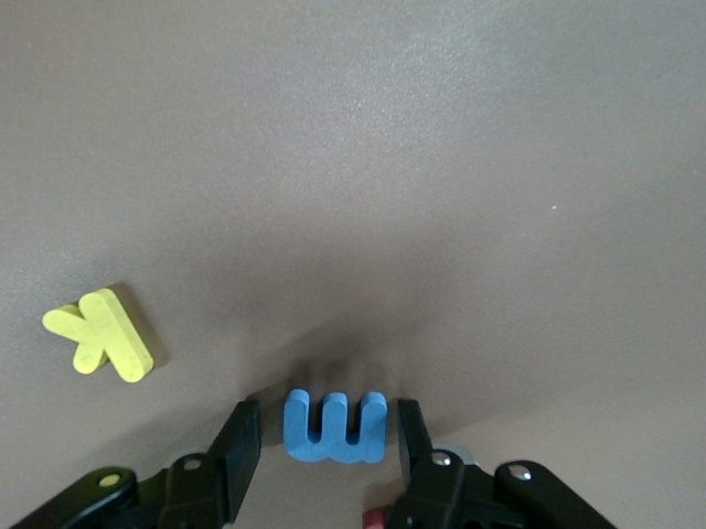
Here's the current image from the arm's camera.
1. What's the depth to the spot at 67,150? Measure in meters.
0.137 meters
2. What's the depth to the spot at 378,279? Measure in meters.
0.148 meters
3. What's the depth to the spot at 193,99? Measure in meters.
0.136 meters
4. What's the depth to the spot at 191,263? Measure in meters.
0.145 meters
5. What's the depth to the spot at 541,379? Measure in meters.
0.156 meters
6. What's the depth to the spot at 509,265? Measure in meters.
0.149 meters
